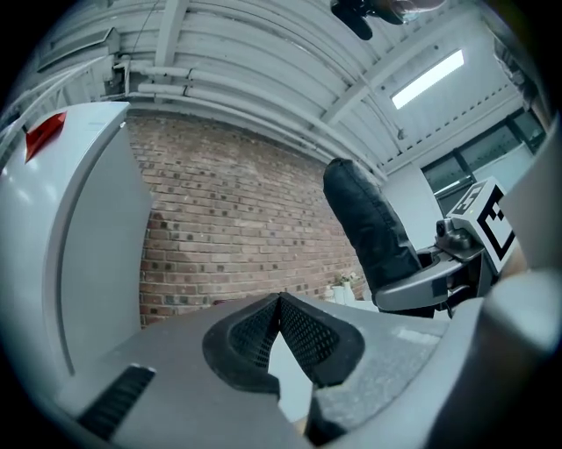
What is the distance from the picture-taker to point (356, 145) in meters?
2.021

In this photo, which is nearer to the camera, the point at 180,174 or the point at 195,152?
the point at 180,174

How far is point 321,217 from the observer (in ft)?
4.551

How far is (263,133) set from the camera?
1.374 metres

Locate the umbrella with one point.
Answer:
(373, 232)

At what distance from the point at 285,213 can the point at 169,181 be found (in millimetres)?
917

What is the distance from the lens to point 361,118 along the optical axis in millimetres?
1502

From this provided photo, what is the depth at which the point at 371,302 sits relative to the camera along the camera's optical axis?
0.920 m

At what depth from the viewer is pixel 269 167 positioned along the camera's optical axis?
1.220 m

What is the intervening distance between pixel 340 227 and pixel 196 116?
199.8 cm

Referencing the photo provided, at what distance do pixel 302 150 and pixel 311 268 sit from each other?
1536mm

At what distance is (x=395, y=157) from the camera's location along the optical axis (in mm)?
2259

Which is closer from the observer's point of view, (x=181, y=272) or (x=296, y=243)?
(x=181, y=272)

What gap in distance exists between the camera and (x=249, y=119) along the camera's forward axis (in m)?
1.110

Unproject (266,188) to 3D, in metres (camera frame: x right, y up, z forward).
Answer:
(-0.129, 0.322, 1.115)

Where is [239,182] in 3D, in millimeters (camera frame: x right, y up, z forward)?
(-332, 336, 992)

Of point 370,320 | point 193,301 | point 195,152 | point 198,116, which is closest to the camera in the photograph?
point 370,320

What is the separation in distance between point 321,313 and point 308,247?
3.630ft
